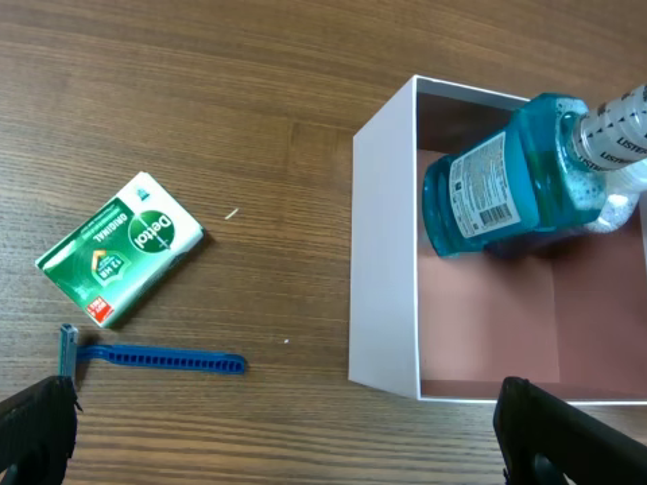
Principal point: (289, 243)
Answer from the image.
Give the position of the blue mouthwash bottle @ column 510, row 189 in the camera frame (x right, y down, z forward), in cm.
(13.2, -3.2, 25.9)
